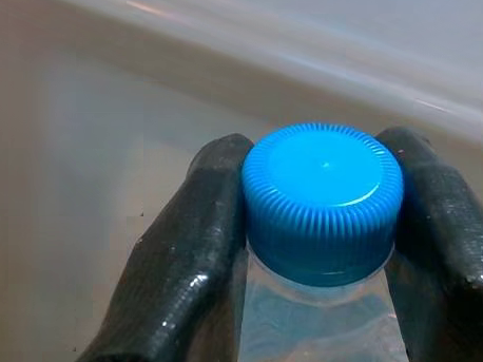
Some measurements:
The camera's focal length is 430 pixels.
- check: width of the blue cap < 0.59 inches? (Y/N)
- N
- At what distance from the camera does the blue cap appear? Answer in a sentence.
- Along the camera's viewing axis, the blue cap is 2.9 inches out.
